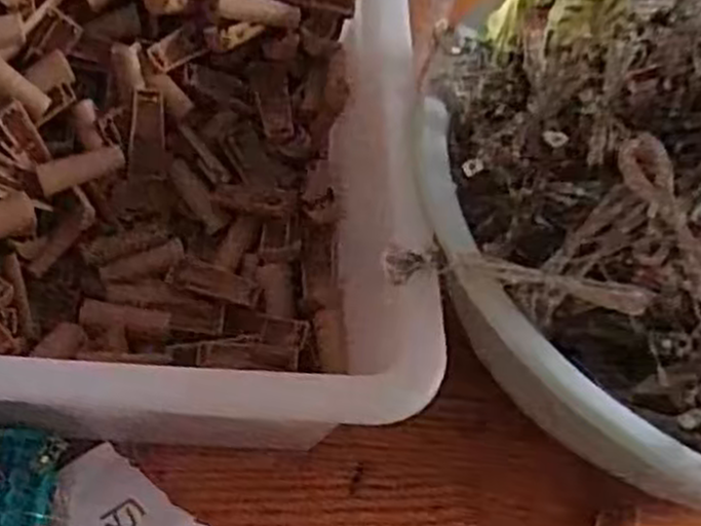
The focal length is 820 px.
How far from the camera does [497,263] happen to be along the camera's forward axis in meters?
0.367

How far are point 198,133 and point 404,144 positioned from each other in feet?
0.430

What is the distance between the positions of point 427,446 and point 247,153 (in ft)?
0.618

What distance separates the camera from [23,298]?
0.404 meters

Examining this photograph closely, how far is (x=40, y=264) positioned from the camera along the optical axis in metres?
0.423

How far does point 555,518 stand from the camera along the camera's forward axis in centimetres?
43.6

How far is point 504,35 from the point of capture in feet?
1.533

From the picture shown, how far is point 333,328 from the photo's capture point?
42.8 centimetres

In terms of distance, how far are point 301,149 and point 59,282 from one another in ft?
0.508

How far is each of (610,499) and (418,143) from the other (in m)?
0.199

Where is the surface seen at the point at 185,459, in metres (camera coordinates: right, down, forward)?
(-0.087, 0.104, 0.423)

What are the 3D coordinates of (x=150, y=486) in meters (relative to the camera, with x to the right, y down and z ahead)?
(-0.102, 0.115, 0.406)

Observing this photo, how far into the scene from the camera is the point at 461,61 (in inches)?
16.75

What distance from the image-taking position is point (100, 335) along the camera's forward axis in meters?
0.405

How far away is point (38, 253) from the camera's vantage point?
422mm

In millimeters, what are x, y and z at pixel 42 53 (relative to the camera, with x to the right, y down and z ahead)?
(-172, -119, 446)

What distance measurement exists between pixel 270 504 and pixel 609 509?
163 millimetres

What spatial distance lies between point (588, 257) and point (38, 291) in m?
0.263
